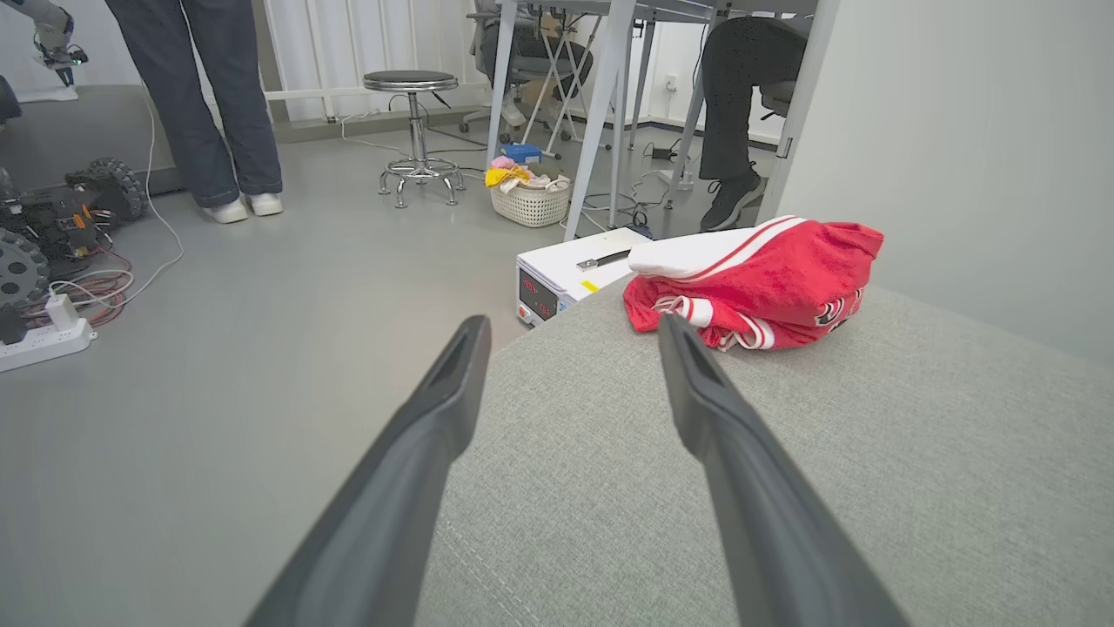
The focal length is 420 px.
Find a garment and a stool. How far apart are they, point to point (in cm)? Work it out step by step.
Garment: pixel (157, 27), depth ≈ 101.2 cm
Stool: pixel (404, 81), depth ≈ 139.7 cm
Offset across the image ≈ 50.9 cm
Depth offset = 139.7 − 101.2 = 38.5 cm
Distance = √(offset across the image² + depth offset²) = √(50.9² + 38.5²) = 63.8 cm
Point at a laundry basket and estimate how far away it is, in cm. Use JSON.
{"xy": [535, 207], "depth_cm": 142.8}
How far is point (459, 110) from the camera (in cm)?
299.9
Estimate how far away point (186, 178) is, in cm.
128.6
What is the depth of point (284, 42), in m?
2.180
